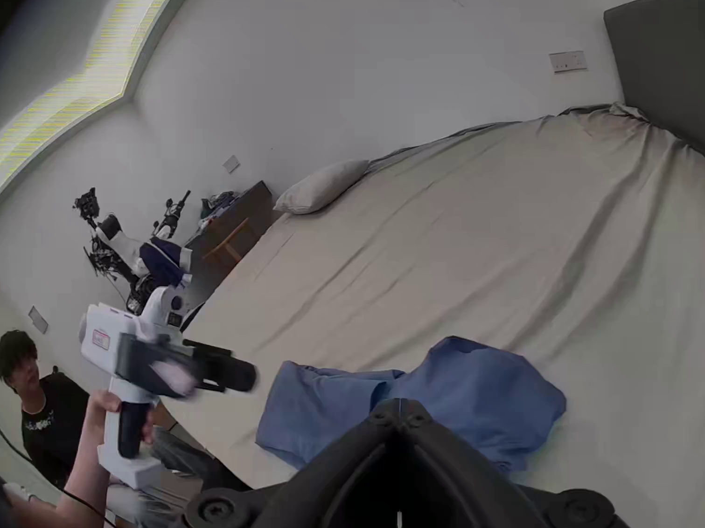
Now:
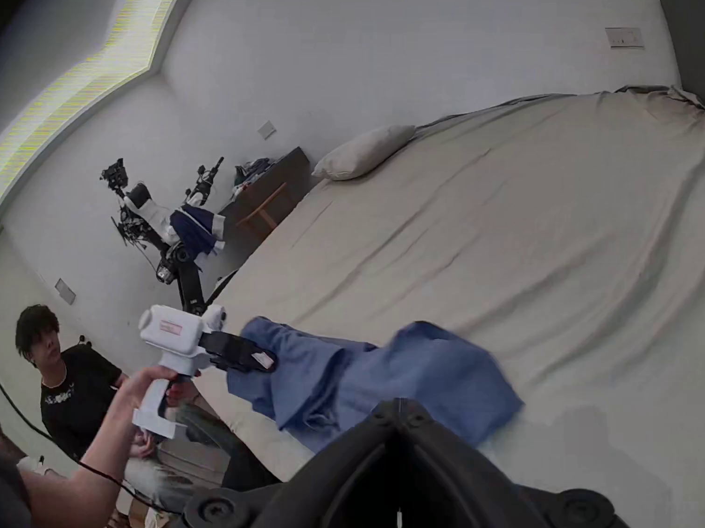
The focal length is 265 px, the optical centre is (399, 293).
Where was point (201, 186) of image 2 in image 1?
[169, 219]
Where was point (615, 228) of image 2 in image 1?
[536, 246]
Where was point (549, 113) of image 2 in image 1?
[493, 141]
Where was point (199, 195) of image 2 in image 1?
[167, 228]
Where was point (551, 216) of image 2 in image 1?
[479, 241]
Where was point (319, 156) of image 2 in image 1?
[281, 191]
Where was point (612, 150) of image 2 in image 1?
[544, 172]
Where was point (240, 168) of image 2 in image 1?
[206, 201]
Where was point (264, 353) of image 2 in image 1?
moved
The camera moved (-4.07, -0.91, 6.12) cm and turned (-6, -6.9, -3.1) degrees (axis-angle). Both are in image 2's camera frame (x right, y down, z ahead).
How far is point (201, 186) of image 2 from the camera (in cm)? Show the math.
Same point in image 1: (169, 219)
Lens distortion: too large to triangulate
Depth by eye ≈ 121.3 cm
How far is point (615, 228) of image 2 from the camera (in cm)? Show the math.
Same point in image 1: (536, 246)
Lens distortion: too large to triangulate
Depth by eye ≈ 30.8 cm
